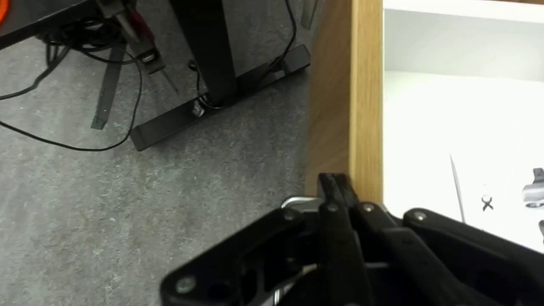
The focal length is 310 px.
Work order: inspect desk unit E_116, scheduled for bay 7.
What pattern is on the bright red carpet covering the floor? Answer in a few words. The floor is grey, not red.
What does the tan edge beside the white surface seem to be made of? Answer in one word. Wood
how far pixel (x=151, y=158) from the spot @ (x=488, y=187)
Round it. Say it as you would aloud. Ninety-five centimetres.
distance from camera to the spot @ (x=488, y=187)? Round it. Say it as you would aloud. Twenty-seven centimetres.
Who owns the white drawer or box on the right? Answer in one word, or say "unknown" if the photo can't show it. Unknown
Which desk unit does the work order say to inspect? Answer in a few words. Desk unit E_116
